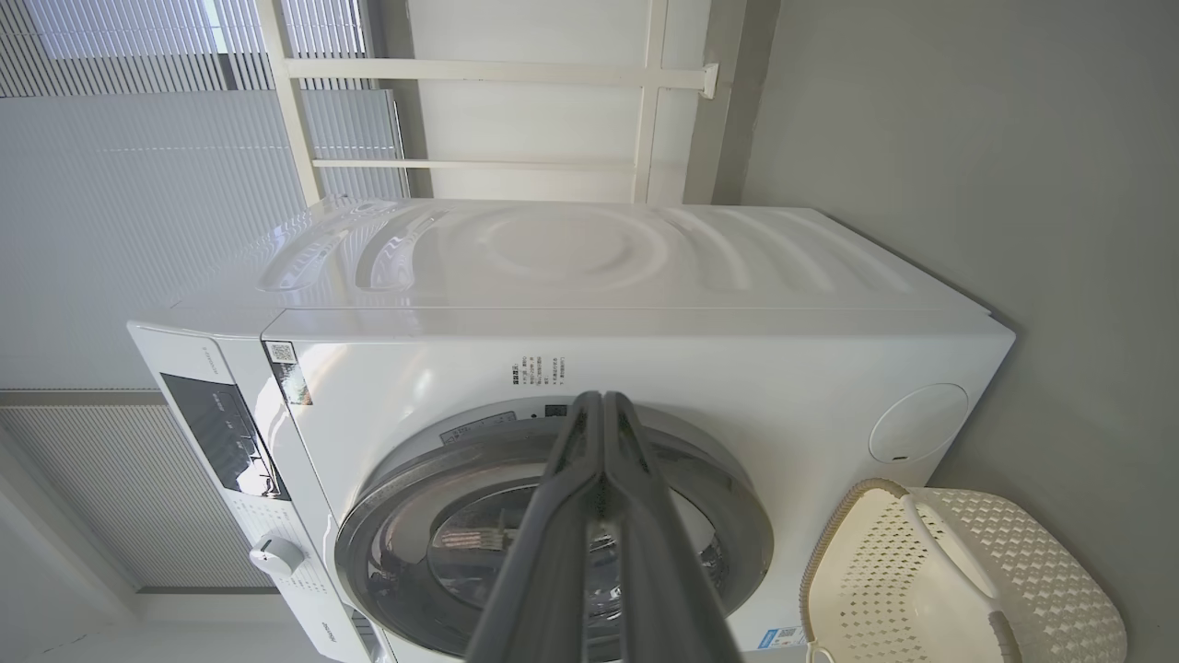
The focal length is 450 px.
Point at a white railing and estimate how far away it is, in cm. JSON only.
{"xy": [648, 76], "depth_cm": 97.0}
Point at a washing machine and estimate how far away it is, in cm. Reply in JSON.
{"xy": [374, 362], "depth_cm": 36.7}
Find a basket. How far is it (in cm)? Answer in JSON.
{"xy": [903, 601], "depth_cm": 52.7}
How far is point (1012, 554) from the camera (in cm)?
33.3
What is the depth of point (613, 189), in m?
1.121
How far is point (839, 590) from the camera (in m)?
0.533
